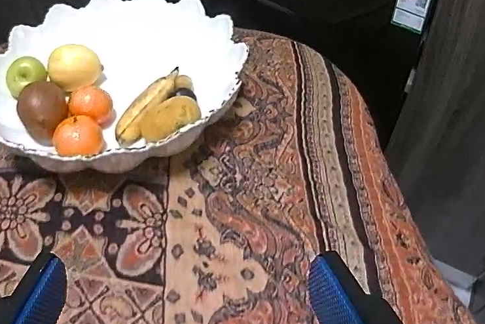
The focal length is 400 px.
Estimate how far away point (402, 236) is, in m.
0.307
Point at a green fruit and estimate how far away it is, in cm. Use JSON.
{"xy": [25, 71], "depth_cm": 40.7}
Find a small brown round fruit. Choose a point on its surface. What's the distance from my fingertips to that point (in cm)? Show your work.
Where the fingertips would meet: pixel (190, 259), depth ≈ 12.9 cm
Small brown round fruit: pixel (40, 103), depth ≈ 36.4 cm
Forward = object depth - fingertip depth = 36.4 - 12.9 = 23.5 cm
Right of the fingertips ≈ -14.0 cm
Down from the fingertips ≈ -7.9 cm
Straight-line distance = √(forward² + right² + down²) = √(23.5² + (-14.0)² + (-7.9)²) = 28.5 cm
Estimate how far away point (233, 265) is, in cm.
30.3
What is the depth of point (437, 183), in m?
0.586
